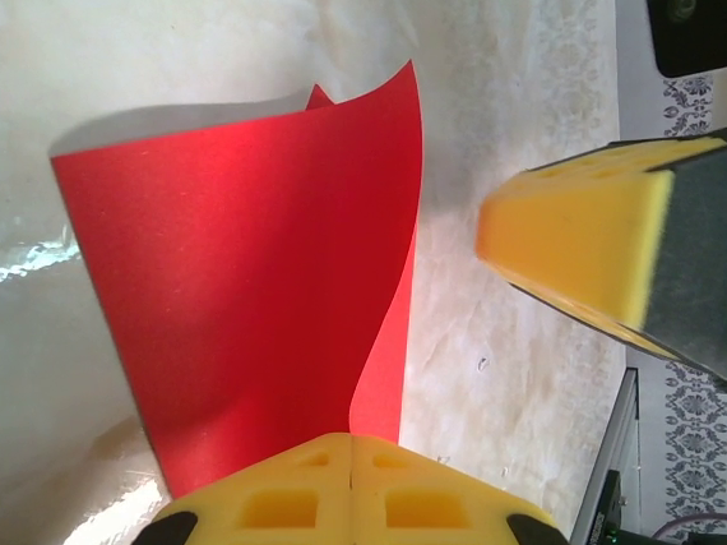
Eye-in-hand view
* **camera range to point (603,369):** 0.50 m
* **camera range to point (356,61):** 0.15 m
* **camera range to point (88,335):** 0.09 m
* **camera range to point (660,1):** 0.15 m
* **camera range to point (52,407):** 0.08 m
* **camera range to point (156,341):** 0.10 m
